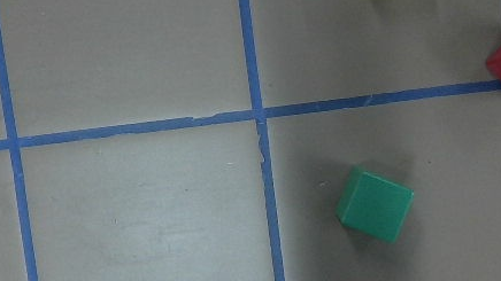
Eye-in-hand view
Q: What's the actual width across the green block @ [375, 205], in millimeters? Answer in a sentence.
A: To grasp the green block @ [375, 205], the gripper must open about 55 millimeters.
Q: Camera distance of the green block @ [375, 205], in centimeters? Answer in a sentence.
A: The depth of the green block @ [375, 205] is 45.5 centimeters.
